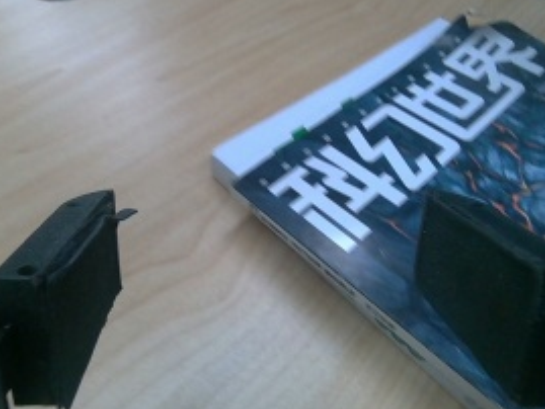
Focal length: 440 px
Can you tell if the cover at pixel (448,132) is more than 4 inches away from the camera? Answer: Yep.
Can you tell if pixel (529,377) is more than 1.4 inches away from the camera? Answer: Yep.
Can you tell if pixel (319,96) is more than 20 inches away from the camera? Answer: Nope.
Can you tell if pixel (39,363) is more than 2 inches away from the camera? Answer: Yep.
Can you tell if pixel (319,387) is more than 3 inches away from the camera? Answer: Yep.
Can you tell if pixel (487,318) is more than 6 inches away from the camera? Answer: Nope.
